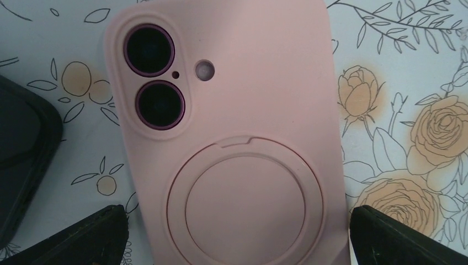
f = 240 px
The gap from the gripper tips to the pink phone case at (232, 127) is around 39 mm.
